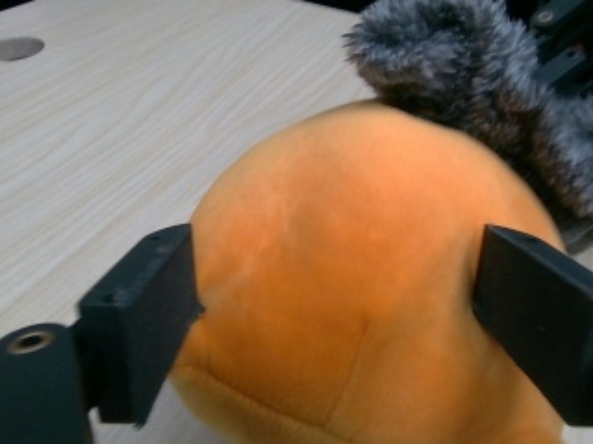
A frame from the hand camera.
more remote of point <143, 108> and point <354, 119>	Point <143, 108>
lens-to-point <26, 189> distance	9.2in
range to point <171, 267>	3.2in
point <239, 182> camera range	4.2in
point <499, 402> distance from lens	3.5in
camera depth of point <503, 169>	4.1in
